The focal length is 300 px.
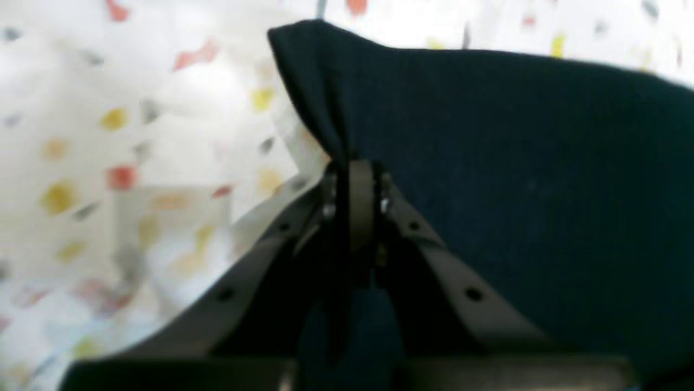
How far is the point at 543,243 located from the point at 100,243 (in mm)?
200

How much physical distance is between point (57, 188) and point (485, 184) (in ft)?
0.598

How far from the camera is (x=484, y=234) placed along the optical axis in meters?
0.136

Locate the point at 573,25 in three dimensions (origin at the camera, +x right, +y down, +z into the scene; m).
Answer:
(0.098, -0.077, 0.129)

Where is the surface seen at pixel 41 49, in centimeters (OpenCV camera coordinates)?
(-12.2, -5.8, 11.2)

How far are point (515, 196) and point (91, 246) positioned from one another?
0.188 metres

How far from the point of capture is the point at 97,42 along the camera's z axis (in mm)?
113

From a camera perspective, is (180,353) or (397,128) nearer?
(180,353)

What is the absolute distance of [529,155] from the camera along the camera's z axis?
138 mm

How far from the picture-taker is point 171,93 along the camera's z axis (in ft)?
0.387

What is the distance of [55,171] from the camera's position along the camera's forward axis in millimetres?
117

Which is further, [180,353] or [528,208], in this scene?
[528,208]

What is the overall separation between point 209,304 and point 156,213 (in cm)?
8.4

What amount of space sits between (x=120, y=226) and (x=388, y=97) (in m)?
0.124

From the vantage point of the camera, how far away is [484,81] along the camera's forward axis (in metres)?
0.130

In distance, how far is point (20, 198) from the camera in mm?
117

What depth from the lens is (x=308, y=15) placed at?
119 mm

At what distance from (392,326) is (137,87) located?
0.474 ft

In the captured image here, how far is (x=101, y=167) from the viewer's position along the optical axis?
0.119 metres

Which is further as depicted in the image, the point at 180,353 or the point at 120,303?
the point at 120,303

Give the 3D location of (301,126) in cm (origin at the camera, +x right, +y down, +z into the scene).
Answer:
(-2.1, -3.0, 12.4)
